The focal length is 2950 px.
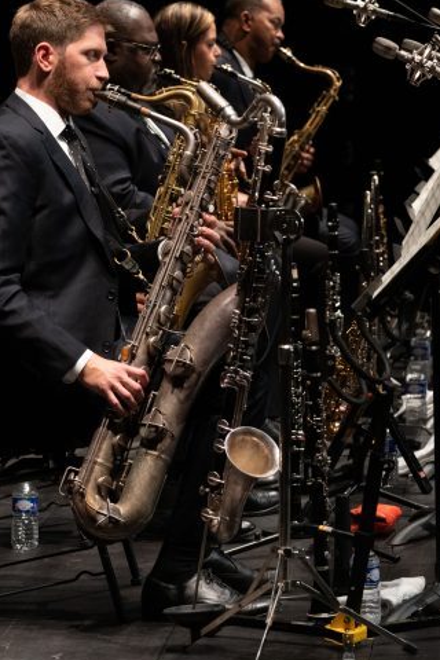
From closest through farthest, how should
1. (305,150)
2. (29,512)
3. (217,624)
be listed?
(217,624), (29,512), (305,150)

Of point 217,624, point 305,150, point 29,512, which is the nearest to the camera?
point 217,624

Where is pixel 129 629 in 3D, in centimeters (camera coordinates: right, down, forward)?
(-22, 75, 736)

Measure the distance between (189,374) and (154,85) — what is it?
102 inches

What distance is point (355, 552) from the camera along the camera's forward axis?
6940 millimetres

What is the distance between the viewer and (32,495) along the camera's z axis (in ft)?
28.9

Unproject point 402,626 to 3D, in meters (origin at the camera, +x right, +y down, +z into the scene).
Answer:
(0.44, 0.71, 7.12)

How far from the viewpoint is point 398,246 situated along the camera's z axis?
11755mm

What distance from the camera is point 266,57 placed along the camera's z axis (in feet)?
43.2

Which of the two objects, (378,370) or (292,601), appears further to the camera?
(378,370)

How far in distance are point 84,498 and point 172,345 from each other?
905 mm

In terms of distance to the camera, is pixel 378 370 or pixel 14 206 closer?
pixel 14 206

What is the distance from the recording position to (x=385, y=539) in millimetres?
8921

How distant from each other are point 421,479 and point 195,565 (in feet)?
8.01

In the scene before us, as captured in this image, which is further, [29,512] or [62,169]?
[29,512]

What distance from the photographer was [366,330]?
7.99 m

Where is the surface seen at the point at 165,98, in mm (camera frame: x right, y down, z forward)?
(-161, -686, 8745)

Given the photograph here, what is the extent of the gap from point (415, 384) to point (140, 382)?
16.2 ft

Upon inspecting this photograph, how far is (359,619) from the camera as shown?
22.3ft

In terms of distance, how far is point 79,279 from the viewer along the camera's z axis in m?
7.49

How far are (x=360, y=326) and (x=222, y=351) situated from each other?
0.39 meters

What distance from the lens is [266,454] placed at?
715cm

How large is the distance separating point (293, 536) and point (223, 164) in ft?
4.71
